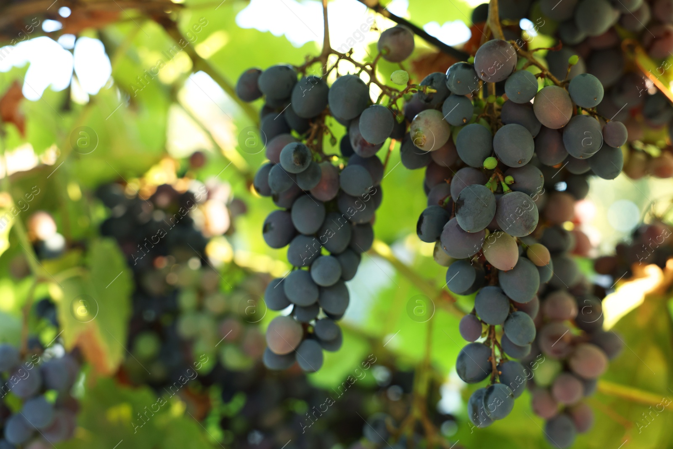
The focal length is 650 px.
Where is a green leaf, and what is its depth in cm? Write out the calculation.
Pixel: (97, 306)
Edges: (96, 370), (103, 239)
Span in pixels = √((103 - 96)² + (370 - 239)²) = 131 px
Actual span ≈ 8.7 cm
Depth = focal length × actual span / span in pixels = 650 × 8.7 / 131 = 43.2 cm
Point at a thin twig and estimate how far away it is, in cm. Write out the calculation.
Pixel: (26, 317)
Edges: (22, 357), (35, 277)
Span in pixels = √((35 - 22)² + (357 - 277)²) = 81 px
Actual span ≈ 4.8 cm
Depth = focal length × actual span / span in pixels = 650 × 4.8 / 81 = 38.5 cm
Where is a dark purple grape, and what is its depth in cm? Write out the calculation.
Pixel: (475, 208)
Edges: (470, 232), (480, 184)
Span in pixels = √((480 - 470)² + (232 - 184)²) = 49 px
Actual span ≈ 1.8 cm
Depth = focal length × actual span / span in pixels = 650 × 1.8 / 49 = 23.9 cm
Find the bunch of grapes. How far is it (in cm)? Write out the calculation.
Pixel: (503, 201)
Edges: (486, 425), (511, 45)
Span in pixels = √((511 - 486)² + (425 - 45)²) = 381 px
Actual span ≈ 15.4 cm
Depth = focal length × actual span / span in pixels = 650 × 15.4 / 381 = 26.3 cm
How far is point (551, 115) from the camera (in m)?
0.258
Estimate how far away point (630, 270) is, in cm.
39.0
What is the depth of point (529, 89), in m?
0.256
